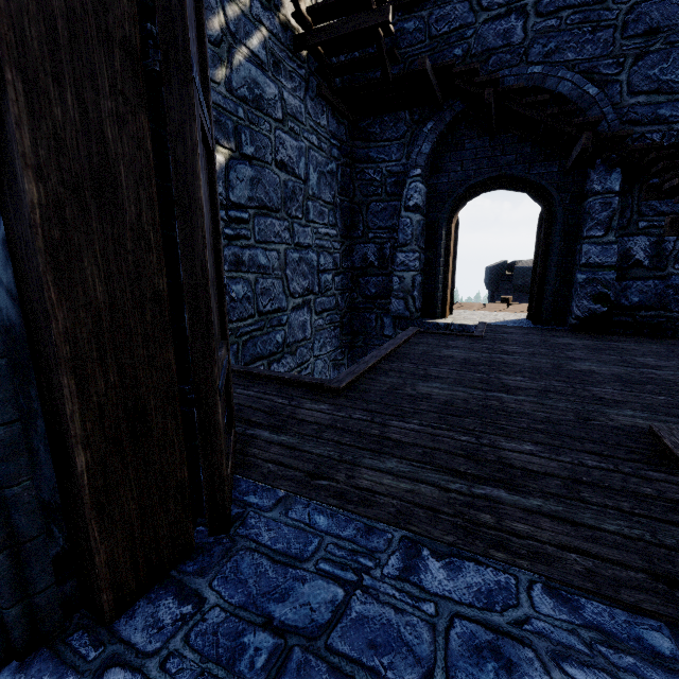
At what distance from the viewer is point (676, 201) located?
11.7 ft

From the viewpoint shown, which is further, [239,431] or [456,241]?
[456,241]

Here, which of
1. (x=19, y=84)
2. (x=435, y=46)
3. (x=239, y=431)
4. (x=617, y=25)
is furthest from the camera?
(x=435, y=46)

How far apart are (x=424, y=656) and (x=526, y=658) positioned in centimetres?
31

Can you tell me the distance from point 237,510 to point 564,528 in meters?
1.51

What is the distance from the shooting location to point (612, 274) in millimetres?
5594

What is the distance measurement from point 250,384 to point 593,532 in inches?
107

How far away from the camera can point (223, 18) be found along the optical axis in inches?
156

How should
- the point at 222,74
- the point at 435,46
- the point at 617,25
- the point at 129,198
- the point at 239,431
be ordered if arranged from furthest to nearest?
1. the point at 435,46
2. the point at 617,25
3. the point at 222,74
4. the point at 239,431
5. the point at 129,198

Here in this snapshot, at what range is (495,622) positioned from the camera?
1.14 m

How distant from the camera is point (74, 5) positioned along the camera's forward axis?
88cm

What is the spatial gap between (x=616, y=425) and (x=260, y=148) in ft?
16.7

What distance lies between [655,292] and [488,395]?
4.75 metres

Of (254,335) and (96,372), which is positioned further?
(254,335)

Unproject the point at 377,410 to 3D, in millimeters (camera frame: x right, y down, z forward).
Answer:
(307, 575, 2768)

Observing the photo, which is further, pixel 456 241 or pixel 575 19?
pixel 456 241

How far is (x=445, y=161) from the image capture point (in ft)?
22.6

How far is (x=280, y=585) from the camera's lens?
1.27 metres

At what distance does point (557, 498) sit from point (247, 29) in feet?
19.3

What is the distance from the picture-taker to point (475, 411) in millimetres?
2738

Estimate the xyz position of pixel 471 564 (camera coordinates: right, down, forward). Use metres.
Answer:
(0.53, 0.90, 1.35)

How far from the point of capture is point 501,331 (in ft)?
19.7

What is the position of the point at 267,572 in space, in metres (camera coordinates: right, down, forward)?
(-0.28, 0.90, 1.32)
